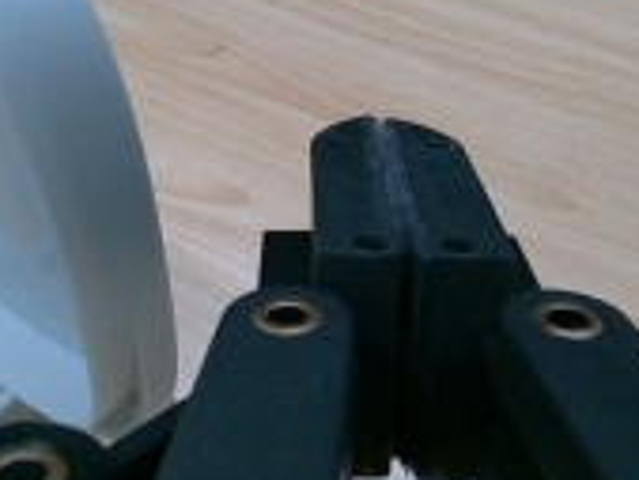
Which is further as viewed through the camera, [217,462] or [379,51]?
[379,51]

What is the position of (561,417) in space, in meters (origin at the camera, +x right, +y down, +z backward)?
(0.018, 0.013, -0.062)

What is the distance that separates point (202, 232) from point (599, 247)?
0.435 feet

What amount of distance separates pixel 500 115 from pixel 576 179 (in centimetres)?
4.3

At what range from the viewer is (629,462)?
0.057m

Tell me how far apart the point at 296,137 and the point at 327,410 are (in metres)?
0.257

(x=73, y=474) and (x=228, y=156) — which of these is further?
(x=228, y=156)

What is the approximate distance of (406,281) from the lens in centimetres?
8.3

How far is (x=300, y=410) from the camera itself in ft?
0.206

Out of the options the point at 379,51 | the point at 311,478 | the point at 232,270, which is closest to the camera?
the point at 311,478

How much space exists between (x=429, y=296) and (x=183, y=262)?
20.3cm

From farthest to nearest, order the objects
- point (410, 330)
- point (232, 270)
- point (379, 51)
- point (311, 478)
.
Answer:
point (379, 51) > point (232, 270) > point (410, 330) > point (311, 478)

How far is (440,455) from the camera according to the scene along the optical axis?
0.275 ft

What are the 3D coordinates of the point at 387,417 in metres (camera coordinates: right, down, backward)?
(0.007, 0.018, -0.085)

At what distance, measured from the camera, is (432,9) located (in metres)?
0.369

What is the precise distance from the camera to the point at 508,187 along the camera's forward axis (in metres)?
0.292

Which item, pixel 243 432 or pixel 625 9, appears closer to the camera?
pixel 243 432

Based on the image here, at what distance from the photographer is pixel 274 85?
1.105ft

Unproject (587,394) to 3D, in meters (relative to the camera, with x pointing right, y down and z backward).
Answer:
(0.020, 0.012, -0.064)

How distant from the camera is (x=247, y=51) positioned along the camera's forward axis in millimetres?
354

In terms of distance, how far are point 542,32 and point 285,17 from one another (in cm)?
11.5

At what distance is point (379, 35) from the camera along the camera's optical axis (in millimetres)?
357
